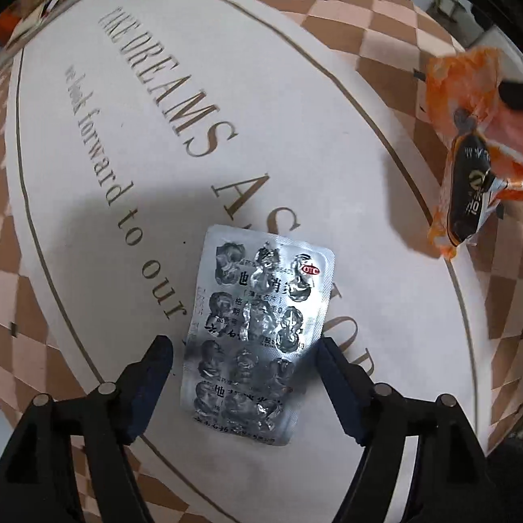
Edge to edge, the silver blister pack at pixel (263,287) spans six centimetres.
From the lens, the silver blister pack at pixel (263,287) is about twelve centimetres away.
